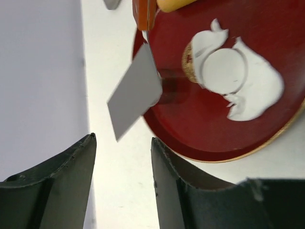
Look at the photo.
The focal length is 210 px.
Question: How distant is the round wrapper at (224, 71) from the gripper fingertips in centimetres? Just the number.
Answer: 20.0

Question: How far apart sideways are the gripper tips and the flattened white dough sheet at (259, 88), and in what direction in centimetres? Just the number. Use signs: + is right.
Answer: +15.8

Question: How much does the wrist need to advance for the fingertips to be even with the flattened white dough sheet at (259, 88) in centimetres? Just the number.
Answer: 9.9

